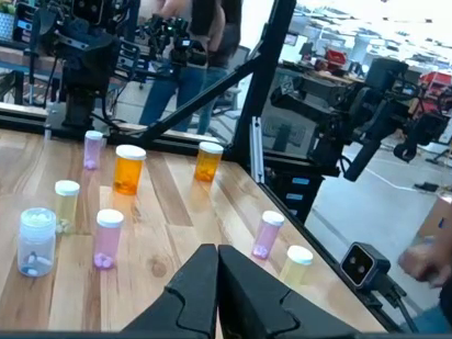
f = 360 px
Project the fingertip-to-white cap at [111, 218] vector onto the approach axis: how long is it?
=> 244mm
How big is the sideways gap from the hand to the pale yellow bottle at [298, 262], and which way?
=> right by 109mm
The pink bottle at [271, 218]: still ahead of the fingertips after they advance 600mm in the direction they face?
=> no
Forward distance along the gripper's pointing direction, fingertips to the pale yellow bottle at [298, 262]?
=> 250mm
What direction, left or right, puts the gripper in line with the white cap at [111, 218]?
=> left
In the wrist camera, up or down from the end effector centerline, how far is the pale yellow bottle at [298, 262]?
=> down by 143mm
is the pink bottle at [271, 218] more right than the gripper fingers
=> yes
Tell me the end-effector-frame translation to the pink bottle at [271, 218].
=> right by 95mm, down by 126mm, forward by 335mm
